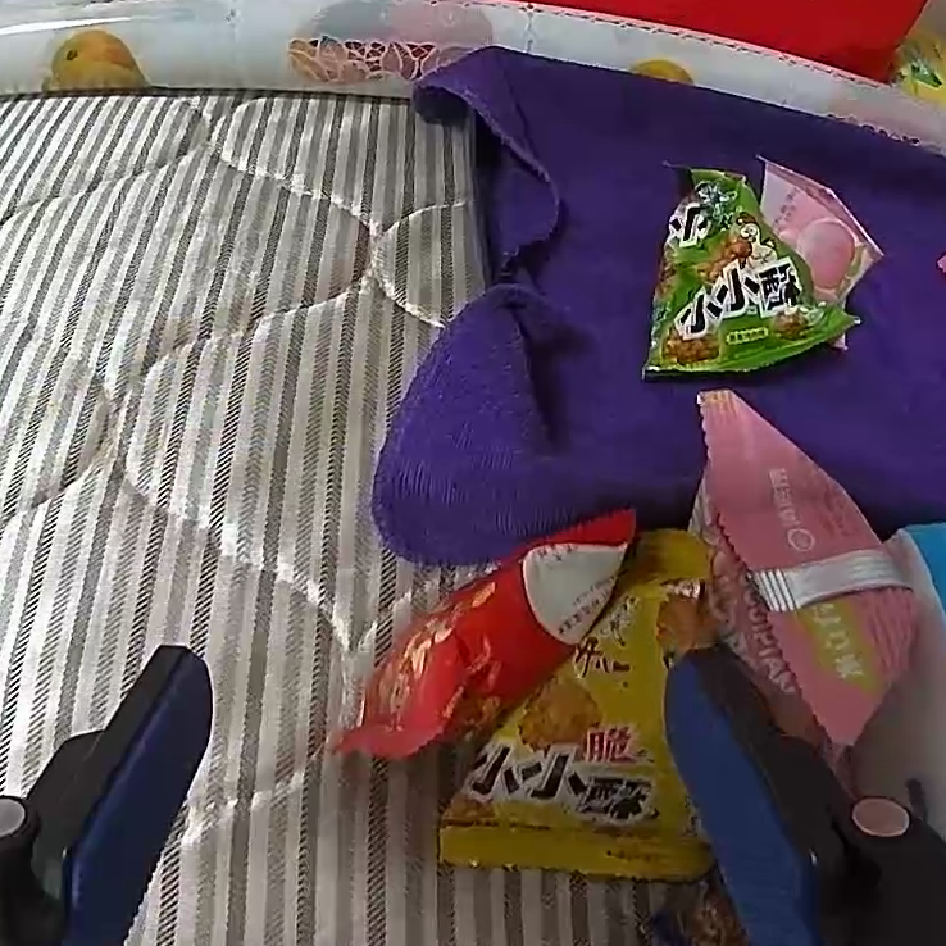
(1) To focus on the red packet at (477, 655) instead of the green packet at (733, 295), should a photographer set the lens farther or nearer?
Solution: nearer
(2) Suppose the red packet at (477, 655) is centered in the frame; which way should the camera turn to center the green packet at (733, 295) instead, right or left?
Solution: right
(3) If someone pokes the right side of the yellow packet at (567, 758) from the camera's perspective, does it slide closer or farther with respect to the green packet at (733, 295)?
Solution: farther
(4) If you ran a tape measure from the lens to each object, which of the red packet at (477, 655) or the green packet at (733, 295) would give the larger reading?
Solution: the green packet
